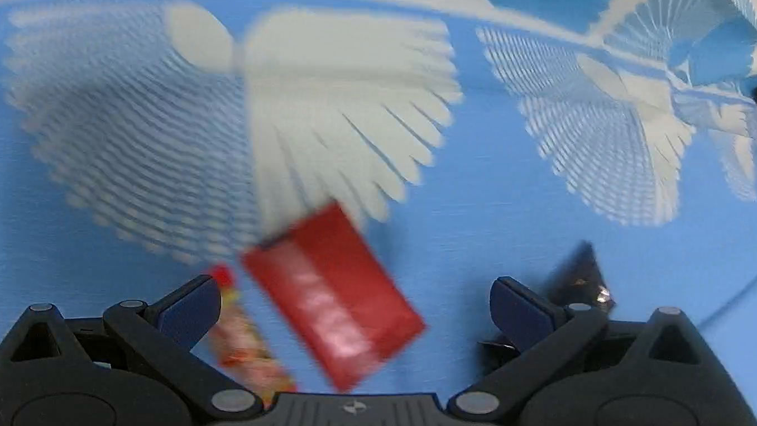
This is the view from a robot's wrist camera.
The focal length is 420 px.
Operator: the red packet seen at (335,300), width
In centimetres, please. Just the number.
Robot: 5.0
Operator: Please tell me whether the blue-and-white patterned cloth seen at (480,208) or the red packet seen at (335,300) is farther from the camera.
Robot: blue-and-white patterned cloth
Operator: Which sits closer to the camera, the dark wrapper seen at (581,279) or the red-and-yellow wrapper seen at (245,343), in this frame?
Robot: red-and-yellow wrapper
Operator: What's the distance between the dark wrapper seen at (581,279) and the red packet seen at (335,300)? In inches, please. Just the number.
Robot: 6.2
